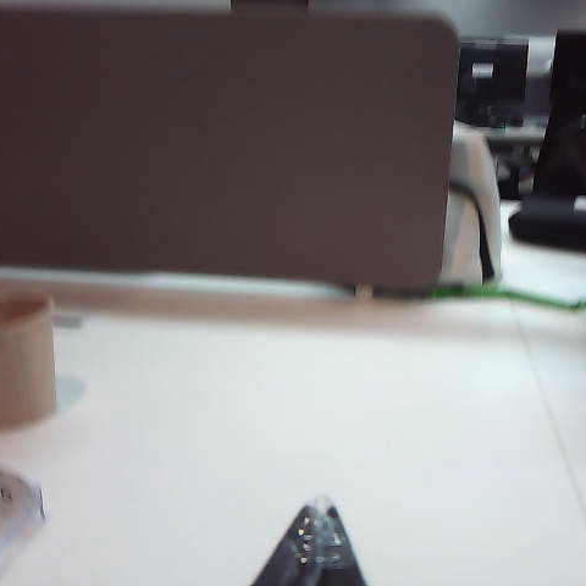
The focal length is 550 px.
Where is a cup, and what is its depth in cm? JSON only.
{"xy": [31, 357], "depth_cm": 44.7}
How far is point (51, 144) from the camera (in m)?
0.702
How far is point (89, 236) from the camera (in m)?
0.744
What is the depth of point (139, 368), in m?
0.556
